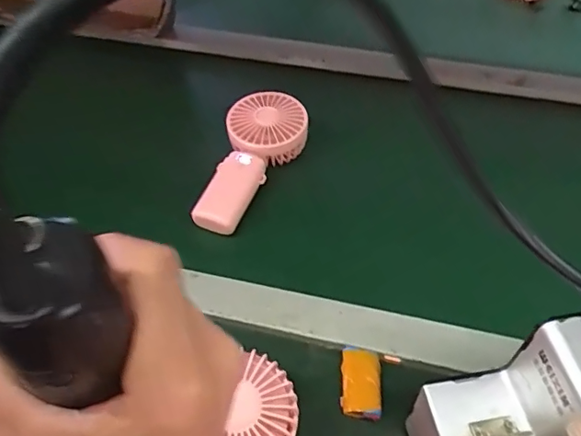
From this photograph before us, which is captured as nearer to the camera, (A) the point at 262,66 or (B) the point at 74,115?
(A) the point at 262,66

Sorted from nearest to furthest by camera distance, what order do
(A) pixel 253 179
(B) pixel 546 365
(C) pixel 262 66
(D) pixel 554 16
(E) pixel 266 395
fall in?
(B) pixel 546 365 < (E) pixel 266 395 < (A) pixel 253 179 < (C) pixel 262 66 < (D) pixel 554 16

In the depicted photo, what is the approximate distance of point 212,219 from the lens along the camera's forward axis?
510 mm

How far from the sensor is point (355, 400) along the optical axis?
0.399 m

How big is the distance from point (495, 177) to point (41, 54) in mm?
665

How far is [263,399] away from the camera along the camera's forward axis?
354 millimetres

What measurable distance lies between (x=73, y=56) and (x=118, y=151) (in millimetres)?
201

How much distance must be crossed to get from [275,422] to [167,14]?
52.7cm

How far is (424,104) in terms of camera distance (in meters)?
0.537

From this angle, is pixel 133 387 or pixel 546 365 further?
pixel 546 365

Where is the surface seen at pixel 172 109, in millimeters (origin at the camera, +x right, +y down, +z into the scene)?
(-183, -167, 806)

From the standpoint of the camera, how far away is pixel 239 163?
538 millimetres

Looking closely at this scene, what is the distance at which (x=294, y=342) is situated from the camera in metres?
0.439

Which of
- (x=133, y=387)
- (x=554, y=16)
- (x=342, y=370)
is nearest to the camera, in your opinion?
(x=133, y=387)

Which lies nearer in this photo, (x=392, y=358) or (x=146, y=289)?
(x=146, y=289)

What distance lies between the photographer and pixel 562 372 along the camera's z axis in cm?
28.3

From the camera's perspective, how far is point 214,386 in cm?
17.3

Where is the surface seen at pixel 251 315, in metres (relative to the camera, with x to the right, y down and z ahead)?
(-0.034, 0.086, 0.456)

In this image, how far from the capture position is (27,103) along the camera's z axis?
35.72 inches

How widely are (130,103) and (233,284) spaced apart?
0.500 metres

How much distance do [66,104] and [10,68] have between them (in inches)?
3.83

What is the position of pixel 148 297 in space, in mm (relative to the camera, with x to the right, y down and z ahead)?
(-46, 26, 169)

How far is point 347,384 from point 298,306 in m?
0.081
